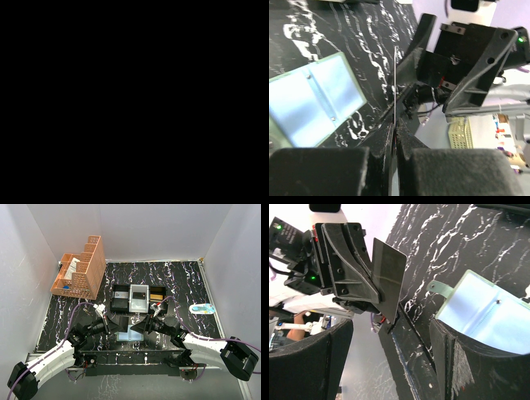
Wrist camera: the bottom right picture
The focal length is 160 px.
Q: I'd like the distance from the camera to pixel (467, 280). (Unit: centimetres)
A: 26.0 cm
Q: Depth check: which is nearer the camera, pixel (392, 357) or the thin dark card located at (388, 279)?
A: The thin dark card located at (388, 279)
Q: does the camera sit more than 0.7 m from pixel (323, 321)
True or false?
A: True
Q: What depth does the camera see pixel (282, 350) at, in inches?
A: 2.9 in
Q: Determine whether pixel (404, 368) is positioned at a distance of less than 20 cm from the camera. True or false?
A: False
